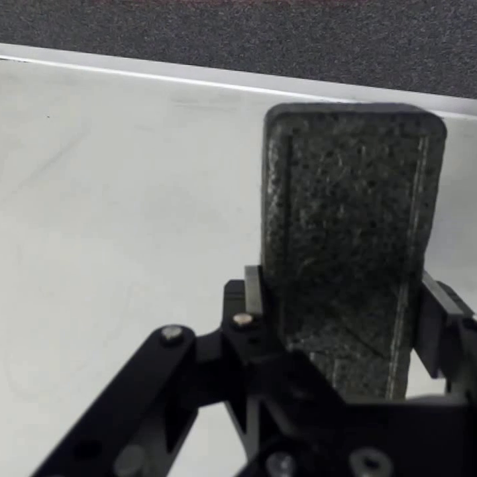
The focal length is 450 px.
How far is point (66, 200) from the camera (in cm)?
37.4
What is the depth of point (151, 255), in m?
0.343
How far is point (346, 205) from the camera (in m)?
0.140
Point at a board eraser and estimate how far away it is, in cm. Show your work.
Position in the image: (352, 154)
Opposite edges: (261, 246), (424, 254)
Apparent size = √((424 - 261)² + (254 - 246)²) = 163 px
Actual size ≈ 5.2 cm
Distance = focal length · actual size / apparent size = 450 · 5.2 / 163 = 14.4 cm
